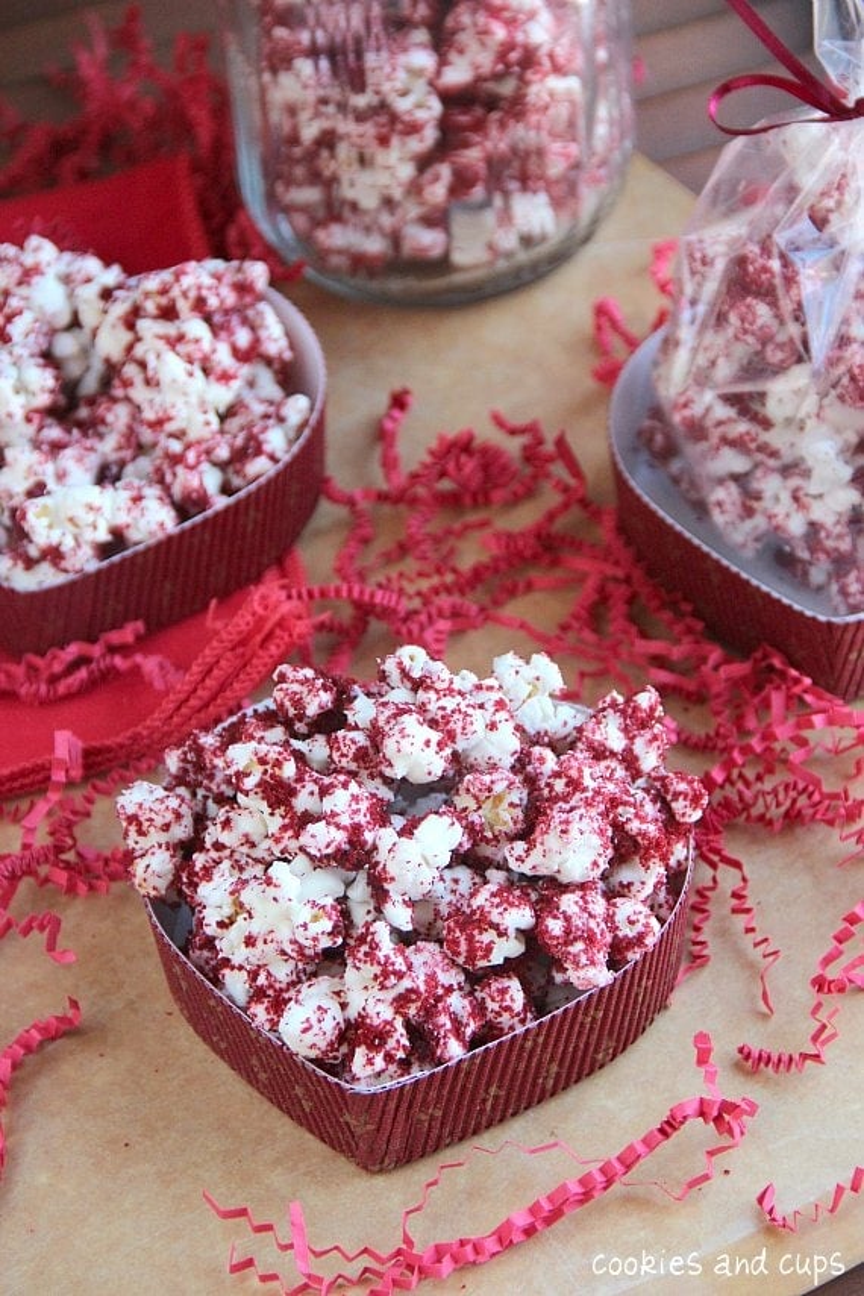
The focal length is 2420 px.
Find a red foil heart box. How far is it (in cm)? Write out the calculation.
Pixel: (440, 1087)
Opposite edges: (217, 1055), (649, 1023)
Span in pixels = sqrt((649 - 217)^2 + (1055 - 1023)^2) = 433 px
True span: about 8.8 cm
Distance = focal length * true span / span in pixels = 2420 * 8.8 / 433 = 49.2 cm
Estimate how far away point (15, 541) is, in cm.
58.3
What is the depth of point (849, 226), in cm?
55.9
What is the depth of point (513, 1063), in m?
0.486
